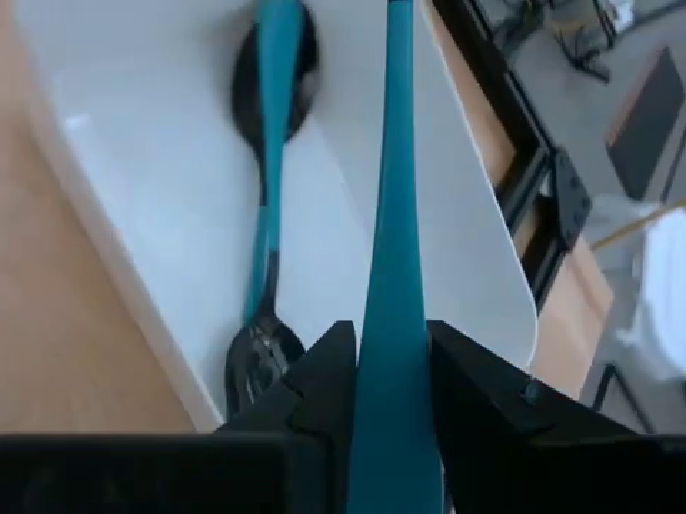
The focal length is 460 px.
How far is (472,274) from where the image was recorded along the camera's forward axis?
21.6 cm

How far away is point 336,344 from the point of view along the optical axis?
0.089 m

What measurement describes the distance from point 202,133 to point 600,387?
2.340 meters

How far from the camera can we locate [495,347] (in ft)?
0.707

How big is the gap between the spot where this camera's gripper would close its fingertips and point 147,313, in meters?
0.109

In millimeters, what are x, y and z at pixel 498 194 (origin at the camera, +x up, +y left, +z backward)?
(44, -110, -329)

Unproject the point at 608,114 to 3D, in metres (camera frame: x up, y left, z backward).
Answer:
(0.765, -1.427, -2.471)

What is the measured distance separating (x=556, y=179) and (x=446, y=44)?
12.7 centimetres

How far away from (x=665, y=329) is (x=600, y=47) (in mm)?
1860

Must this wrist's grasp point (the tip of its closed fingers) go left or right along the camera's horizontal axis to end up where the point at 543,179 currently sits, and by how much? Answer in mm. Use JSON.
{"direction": "right", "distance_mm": 136}

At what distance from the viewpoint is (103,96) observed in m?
0.181

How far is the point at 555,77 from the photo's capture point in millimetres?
2165

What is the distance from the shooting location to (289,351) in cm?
19.4

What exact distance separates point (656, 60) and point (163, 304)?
12.308ft

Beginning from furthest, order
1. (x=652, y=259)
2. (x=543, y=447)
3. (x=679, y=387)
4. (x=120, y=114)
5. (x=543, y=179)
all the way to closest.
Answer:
(x=679, y=387), (x=652, y=259), (x=543, y=179), (x=120, y=114), (x=543, y=447)

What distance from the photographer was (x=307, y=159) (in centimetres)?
23.4

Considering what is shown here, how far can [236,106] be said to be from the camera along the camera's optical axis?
20.3cm

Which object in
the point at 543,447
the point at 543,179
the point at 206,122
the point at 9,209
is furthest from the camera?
the point at 543,179

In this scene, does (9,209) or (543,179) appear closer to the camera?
(9,209)

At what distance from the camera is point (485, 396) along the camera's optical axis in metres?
0.069

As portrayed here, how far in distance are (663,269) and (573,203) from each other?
1.023 metres

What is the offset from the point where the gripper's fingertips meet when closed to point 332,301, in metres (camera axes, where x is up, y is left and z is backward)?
(-0.004, 0.016, -0.125)

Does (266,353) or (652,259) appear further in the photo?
(652,259)

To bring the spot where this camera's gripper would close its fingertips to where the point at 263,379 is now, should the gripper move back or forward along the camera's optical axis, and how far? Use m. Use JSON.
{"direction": "forward", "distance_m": 0.071}

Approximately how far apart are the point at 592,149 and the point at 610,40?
1.814ft

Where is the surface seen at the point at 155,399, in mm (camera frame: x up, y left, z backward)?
(-56, 75, -182)

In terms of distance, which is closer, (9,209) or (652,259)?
(9,209)
